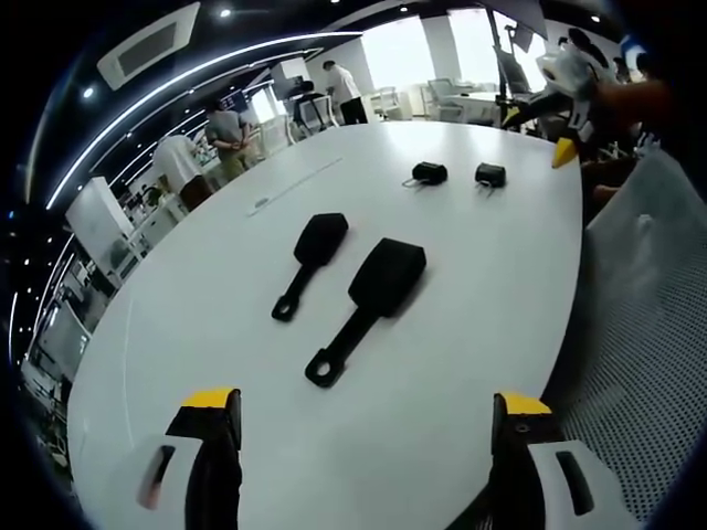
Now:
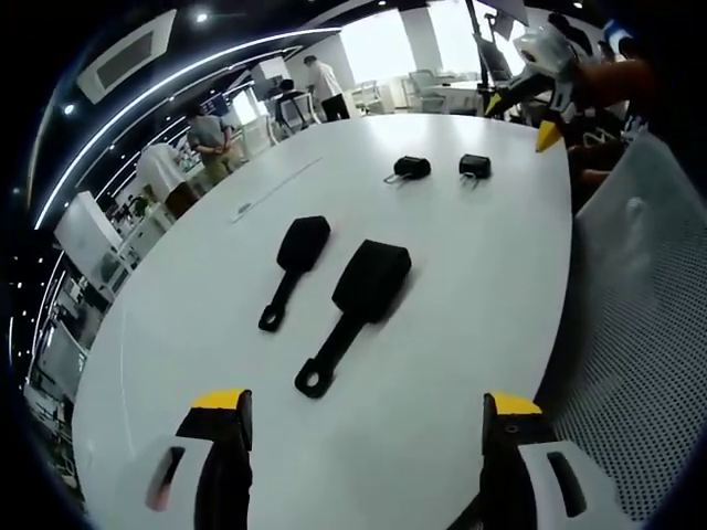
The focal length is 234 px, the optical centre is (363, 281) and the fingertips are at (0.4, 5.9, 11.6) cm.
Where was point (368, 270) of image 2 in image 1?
[385, 267]
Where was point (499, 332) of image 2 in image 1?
[509, 334]
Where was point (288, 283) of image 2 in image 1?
[304, 276]
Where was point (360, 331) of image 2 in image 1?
[373, 325]
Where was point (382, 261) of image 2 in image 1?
[399, 258]
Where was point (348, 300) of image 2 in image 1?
[363, 295]
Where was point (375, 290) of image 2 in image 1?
[390, 286]
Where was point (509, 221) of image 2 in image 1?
[522, 229]
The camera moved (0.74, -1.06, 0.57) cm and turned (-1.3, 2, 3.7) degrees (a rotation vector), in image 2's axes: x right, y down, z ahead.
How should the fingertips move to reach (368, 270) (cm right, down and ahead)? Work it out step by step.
Match in image 1: (385, 267)
Lens distortion: small
Corrected for the turn = (385, 267) rotated by (1.3, -2, -3.7) degrees = (376, 261)
Shift in y = 261 - 270 = -9 px, too small to triangulate
Depth ≈ 21.9 cm
Right of the camera = (x - centre x) · depth / focal length = (368 - 363) · 21.9 / 234 = 0.5 cm
Down from the camera = (y - centre y) · depth / focal length = (270 - 281) · 21.9 / 234 = -1.0 cm
From the fingertips = (right, down, depth) - fingertips = (0.5, -1.0, 21.9) - (0.4, 5.9, 11.6) = (0.1, -6.9, 10.3) cm
Between the fingers? no
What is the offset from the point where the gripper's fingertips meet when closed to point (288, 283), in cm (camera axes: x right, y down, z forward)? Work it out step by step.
Match in image 1: (304, 276)
Lens distortion: small
Corrected for the turn = (304, 276) rotated by (1.3, -2, -3.7) degrees = (295, 275)
Shift in y = 275 - 283 = -8 px, too small to triangulate
Depth ≈ 27.4 cm
Right of the camera ≈ -9.0 cm
Down from the camera ≈ 0.2 cm
From the fingertips = (right, down, depth) - fingertips = (-9.0, 0.2, 27.4) - (0.4, 5.9, 11.6) = (-9.4, -5.7, 15.8) cm
Between the fingers? no
